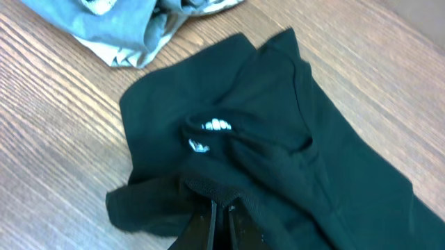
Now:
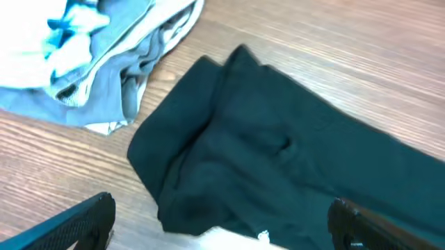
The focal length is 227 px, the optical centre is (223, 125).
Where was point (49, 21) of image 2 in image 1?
out of view
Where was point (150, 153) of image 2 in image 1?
[147, 107]
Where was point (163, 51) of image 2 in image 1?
[204, 9]
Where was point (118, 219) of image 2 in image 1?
[78, 169]
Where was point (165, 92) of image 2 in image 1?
[188, 53]
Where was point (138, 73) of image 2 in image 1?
[177, 7]
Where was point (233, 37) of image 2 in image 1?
[272, 30]
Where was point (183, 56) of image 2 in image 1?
[218, 28]
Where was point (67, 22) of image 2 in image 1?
out of view
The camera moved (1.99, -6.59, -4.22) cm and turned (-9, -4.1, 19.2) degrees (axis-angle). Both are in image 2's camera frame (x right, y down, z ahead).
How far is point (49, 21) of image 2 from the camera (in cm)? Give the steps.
In image 1: out of view, so can't triangulate
Depth by eye ≈ 17.9 cm
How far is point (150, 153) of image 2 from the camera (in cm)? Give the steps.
In image 1: (147, 107)
Lens distortion: small
Corrected for the turn = (147, 107) rotated by (9, 4.1, -19.2) degrees = (156, 95)
Disparity in y = 95 - 153 = -58 px
Pixels from centre = 95 - 125 = -30 px
Depth = (focal length · move down - pixels from centre · move ahead) / disparity = (227 · (-6.59) - (-30) · (-4.22)) / (-58) = (-1495.93 - 126.6) / (-58) = -1622.53 / (-58) = 28.0 cm
